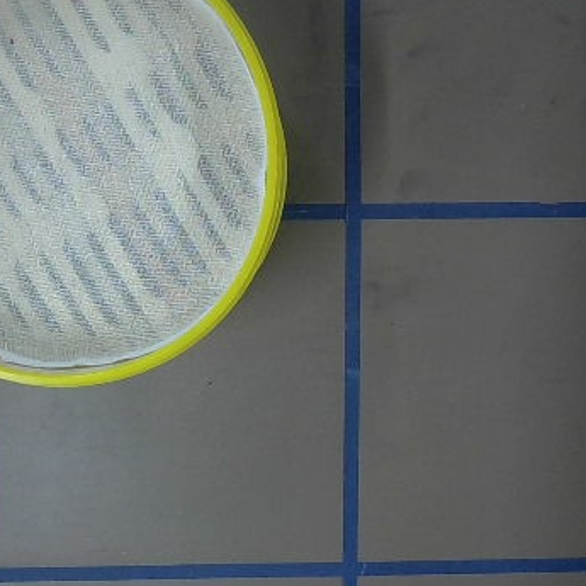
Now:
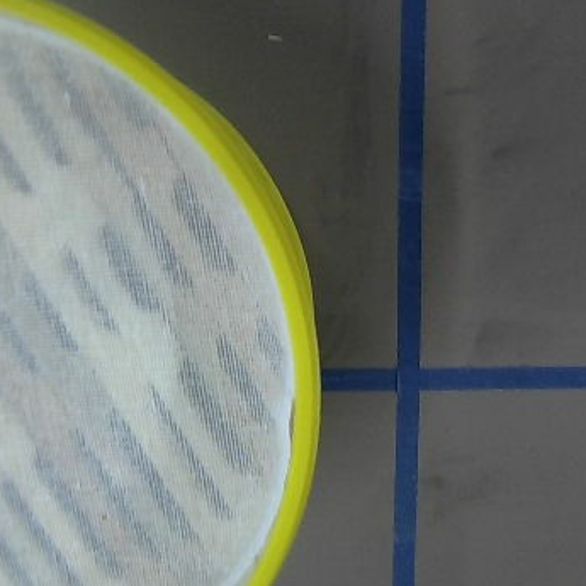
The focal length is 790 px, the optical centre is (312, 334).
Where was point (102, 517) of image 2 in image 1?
[149, 256]
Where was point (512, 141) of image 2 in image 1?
[419, 45]
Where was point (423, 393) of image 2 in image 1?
[363, 221]
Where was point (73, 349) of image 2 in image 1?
[133, 147]
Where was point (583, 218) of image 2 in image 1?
[469, 97]
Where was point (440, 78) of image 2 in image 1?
[370, 3]
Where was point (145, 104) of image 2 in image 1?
out of view
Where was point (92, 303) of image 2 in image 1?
[145, 119]
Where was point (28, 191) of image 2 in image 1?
[107, 49]
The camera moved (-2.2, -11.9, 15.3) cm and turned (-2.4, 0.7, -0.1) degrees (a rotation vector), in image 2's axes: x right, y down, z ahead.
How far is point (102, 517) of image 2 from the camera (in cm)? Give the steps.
In image 1: (149, 256)
Lens distortion: small
Corrected for the turn = (149, 256) rotated by (2.4, -0.7, 0.1) degrees = (138, 222)
Disparity in y = 222 - 517 = -295 px
Pixels from centre = 222 - 334 = -112 px
Depth = (focal length · move down - pixels from centre · move ahead) / disparity = (790 · (-11.9) - (-112) · 15.3) / (-295) = (-9401 - (-1713.6)) / (-295) = -7687.4 / (-295) = 26.1 cm
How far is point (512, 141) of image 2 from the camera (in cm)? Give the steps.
In image 1: (419, 45)
Lens distortion: small
Corrected for the turn = (419, 45) rotated by (2.4, -0.7, 0.1) degrees = (411, 8)
Disparity in y = 8 - 141 = -133 px
Pixels from centre = 8 - 334 = -326 px
Depth = (focal length · move down - pixels from centre · move ahead) / disparity = (790 · (-11.9) - (-326) · 15.3) / (-133) = (-9401 - (-4987.8)) / (-133) = -4413.2 / (-133) = 33.2 cm
